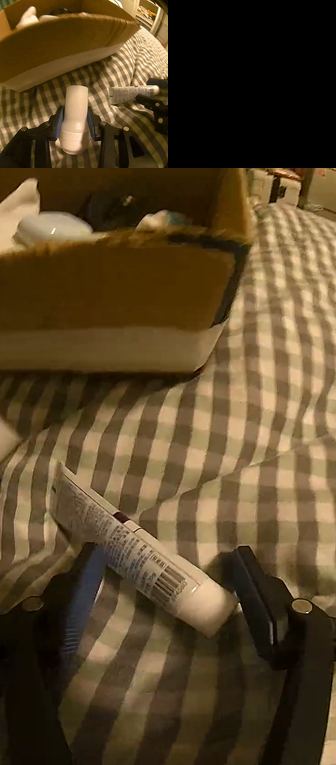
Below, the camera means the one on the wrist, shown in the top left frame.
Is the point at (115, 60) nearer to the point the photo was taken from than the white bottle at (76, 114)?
no

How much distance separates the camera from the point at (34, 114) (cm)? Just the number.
10

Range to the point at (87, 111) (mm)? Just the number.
98

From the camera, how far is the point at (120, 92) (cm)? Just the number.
12

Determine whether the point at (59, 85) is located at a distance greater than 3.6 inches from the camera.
yes

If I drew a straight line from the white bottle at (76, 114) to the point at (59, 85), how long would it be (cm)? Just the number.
6

